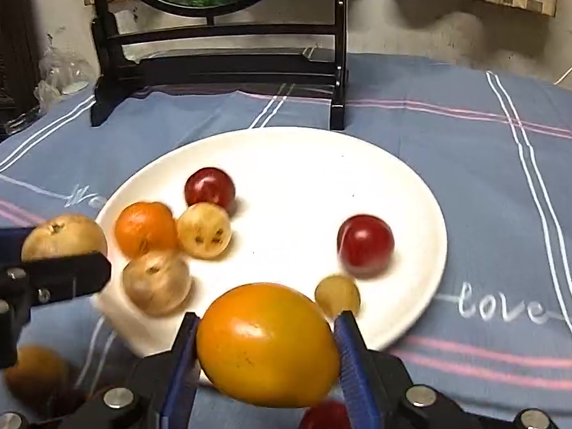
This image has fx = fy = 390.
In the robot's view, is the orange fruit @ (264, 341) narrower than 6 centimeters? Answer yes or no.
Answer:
Yes.
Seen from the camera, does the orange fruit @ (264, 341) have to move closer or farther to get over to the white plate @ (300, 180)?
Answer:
Farther.
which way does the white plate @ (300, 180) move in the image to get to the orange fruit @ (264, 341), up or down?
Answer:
Down.
